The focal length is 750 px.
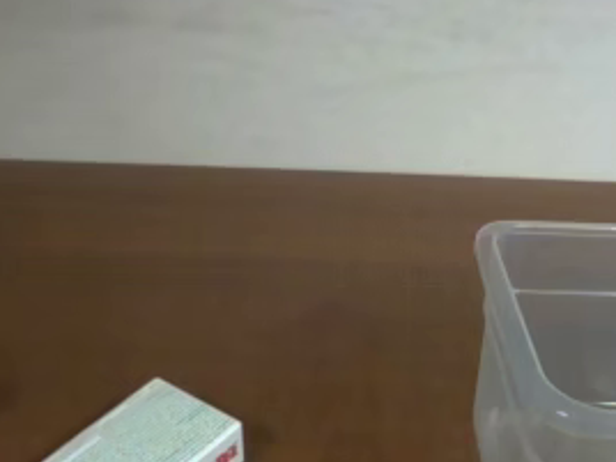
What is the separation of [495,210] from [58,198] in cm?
33.7

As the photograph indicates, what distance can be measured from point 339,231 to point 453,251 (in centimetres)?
8.3

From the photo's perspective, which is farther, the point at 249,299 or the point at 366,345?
the point at 249,299

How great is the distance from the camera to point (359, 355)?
41.0 cm

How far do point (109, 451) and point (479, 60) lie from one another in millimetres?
428

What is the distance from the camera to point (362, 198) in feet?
1.931

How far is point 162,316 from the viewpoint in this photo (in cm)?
44.2

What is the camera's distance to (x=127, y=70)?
0.609 meters

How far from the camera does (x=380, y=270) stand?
494 mm

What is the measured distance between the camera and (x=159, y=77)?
0.611 metres

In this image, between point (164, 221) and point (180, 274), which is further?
point (164, 221)

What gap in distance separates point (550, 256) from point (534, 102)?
1.015 feet

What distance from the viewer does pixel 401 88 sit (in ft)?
1.994

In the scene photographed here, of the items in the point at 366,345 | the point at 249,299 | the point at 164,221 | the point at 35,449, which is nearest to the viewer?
the point at 35,449

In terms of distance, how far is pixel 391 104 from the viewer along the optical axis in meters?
0.614

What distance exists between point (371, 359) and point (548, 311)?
0.103m

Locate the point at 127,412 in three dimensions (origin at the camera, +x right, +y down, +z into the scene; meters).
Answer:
(-0.079, 0.080, 0.324)

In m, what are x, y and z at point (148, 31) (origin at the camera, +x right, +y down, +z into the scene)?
(-0.125, -0.156, 0.594)

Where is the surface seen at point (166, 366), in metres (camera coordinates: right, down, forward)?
(-0.076, 0.073, 0.399)

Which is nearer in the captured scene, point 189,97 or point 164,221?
point 164,221

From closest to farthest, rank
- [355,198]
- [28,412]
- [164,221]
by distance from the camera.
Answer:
[28,412]
[164,221]
[355,198]

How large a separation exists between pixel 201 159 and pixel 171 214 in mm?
98

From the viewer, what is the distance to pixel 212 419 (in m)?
0.323
